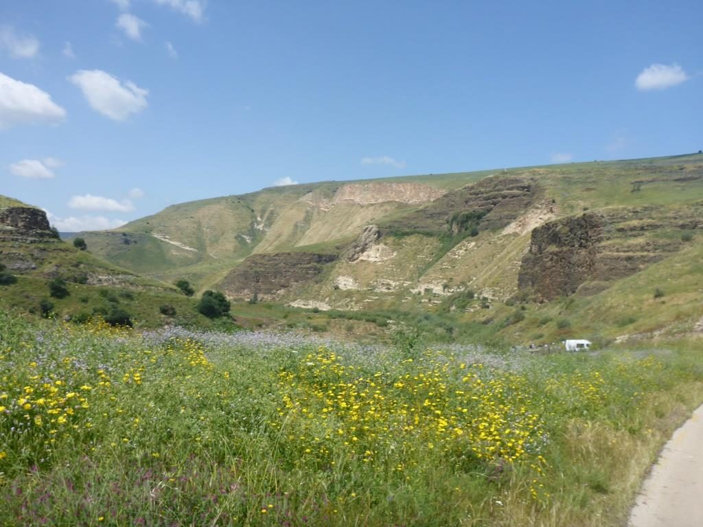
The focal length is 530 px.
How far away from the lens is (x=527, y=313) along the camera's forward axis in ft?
164

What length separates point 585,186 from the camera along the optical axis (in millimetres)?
78562

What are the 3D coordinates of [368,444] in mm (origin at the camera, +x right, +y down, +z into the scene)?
(167, 1801, 5215)

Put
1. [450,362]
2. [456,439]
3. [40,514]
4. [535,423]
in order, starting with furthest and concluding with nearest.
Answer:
[450,362], [535,423], [456,439], [40,514]

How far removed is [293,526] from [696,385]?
10962 mm

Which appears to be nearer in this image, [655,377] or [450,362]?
[450,362]

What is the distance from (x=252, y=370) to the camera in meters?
6.89

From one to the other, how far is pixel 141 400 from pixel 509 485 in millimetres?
3667

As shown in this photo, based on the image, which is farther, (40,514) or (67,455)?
(67,455)

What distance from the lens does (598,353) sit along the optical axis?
15953mm

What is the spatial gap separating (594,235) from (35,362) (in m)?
53.5

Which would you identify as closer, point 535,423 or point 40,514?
point 40,514

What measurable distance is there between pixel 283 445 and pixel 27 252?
61582mm

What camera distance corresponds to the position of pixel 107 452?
13.4 feet

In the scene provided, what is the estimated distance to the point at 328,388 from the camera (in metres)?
7.01

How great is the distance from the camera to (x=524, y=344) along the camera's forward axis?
109 feet

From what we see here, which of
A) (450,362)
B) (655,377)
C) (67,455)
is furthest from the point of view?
(655,377)

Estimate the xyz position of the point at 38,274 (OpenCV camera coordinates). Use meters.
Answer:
(-31.68, 1.15, 53.16)

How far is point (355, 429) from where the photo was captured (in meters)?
5.52

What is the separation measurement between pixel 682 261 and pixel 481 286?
3378cm

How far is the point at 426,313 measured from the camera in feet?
216

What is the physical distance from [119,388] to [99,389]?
9.3 inches

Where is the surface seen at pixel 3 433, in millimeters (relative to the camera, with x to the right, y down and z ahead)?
(-2650, 1295, 4008)
